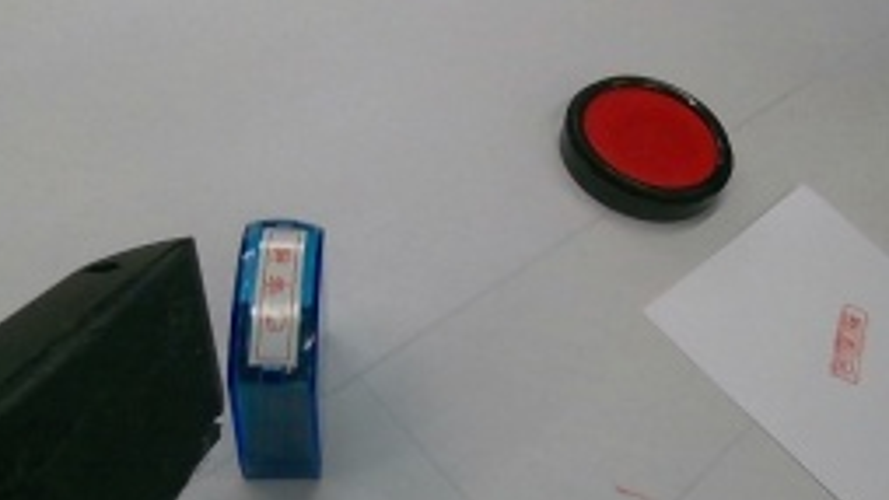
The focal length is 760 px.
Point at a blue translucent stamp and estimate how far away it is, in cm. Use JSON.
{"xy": [278, 277], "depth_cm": 17.9}
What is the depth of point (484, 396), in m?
0.24
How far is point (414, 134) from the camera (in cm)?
28.8
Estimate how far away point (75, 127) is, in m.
0.26
